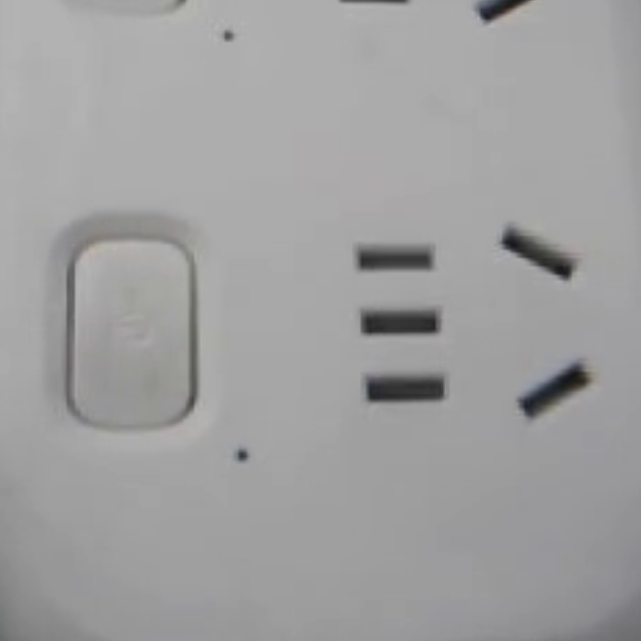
Input: From the viewpoint of someone facing the lens, which side is the power strip at (328,403) on when compared to the switch at (131,362), right or left?
A. right
B. left
Output: B. left
Input: If the power strip at (328,403) were pushed directly away from the switch at (131,362), would it move to the left or right in the image?
A. left
B. right
Output: B. right
